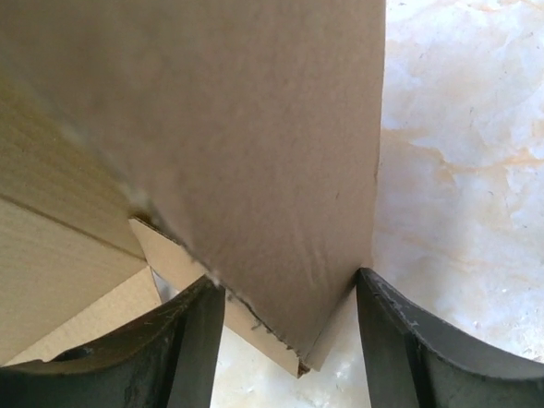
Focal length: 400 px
Query: Estimate the camera's range to pixel x=397, y=165. [millimetres] Tell me briefly.
Result: Pixel x=397, y=165 sits 173 mm from the camera.
Query: Where along the depth axis is pixel x=198, y=377, counting from the camera, in millimetres? Tell me briefly.
Result: The z-distance from the camera to pixel x=198, y=377 is 95 mm.
Query: How far is pixel x=198, y=377 located from pixel x=272, y=261, in millimetres? Tell me briefly.
Result: Taking depth into account, pixel x=198, y=377 and pixel x=272, y=261 are 33 mm apart.
Query: How far from the camera would you say pixel x=396, y=217 is, in millimetres? Tell me briefly.
Result: The camera sees pixel x=396, y=217 at a depth of 170 mm.
Query: How far into the scene is pixel x=420, y=77, counting from the camera, in millimetres? Tell me briefly.
Result: Looking through the camera, pixel x=420, y=77 is about 176 mm away.
